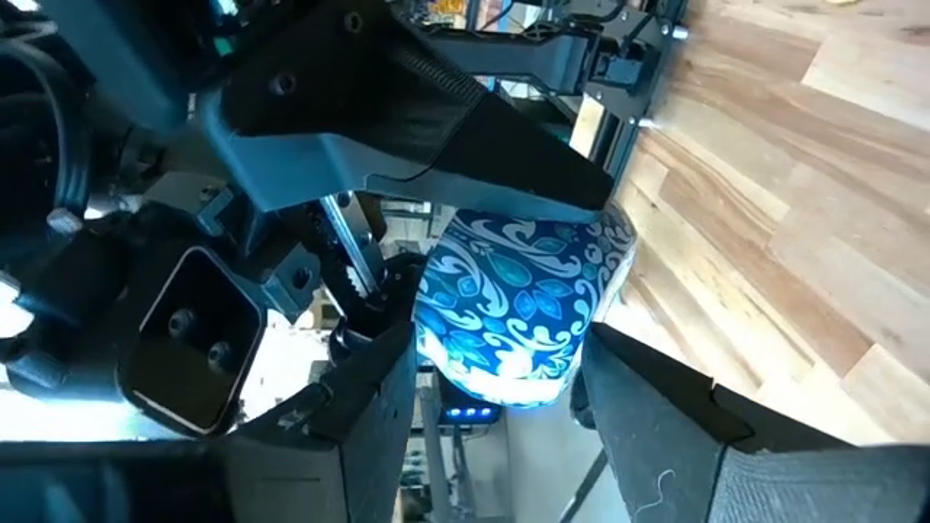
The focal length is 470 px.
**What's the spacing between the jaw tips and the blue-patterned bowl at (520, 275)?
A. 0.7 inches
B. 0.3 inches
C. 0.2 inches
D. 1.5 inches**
A

